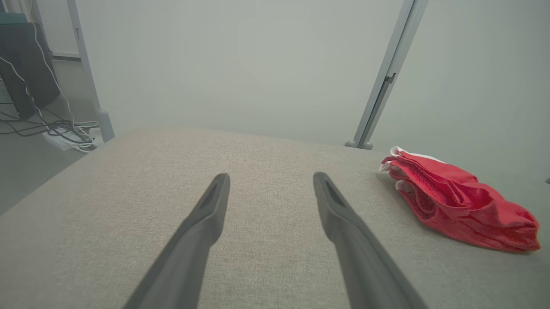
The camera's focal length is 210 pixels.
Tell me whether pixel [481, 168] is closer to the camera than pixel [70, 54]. Yes.
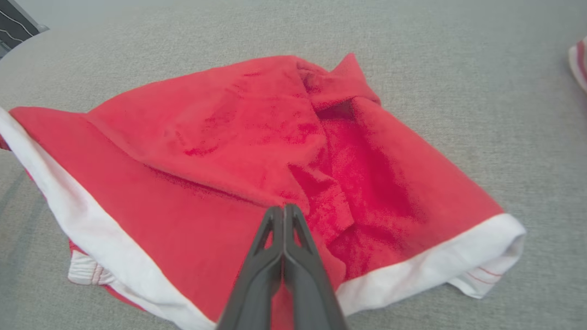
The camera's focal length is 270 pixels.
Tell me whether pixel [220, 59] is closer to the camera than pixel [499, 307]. No.
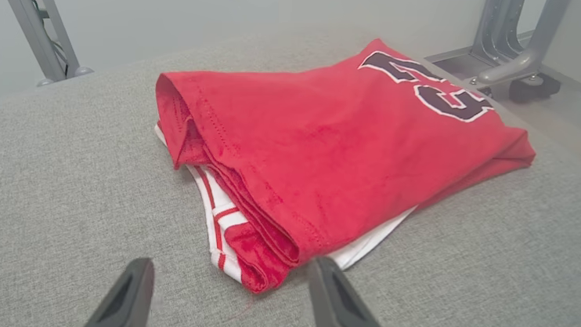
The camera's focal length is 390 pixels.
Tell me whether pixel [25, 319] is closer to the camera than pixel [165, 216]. Yes.
